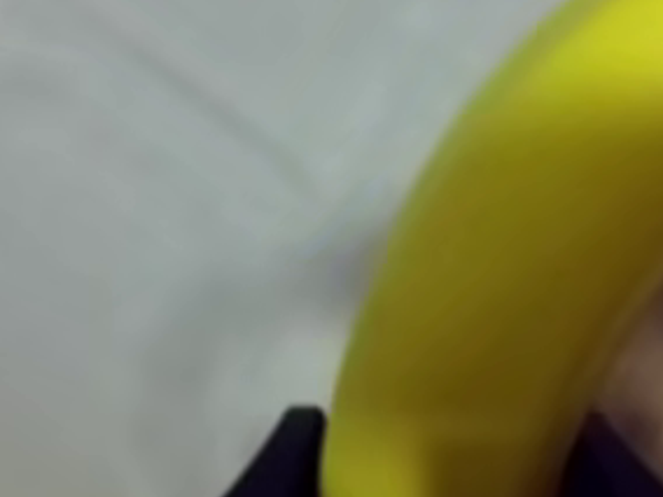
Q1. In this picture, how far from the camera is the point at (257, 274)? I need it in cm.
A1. The depth is 32.8 centimeters.

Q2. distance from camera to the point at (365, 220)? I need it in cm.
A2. Its depth is about 30.9 centimeters.

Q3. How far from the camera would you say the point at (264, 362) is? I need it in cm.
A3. Around 32.7 centimeters.

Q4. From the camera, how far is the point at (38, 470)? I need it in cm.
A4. It's about 37.9 centimeters away.

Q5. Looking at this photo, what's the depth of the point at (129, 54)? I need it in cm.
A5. About 35.3 centimeters from the camera.

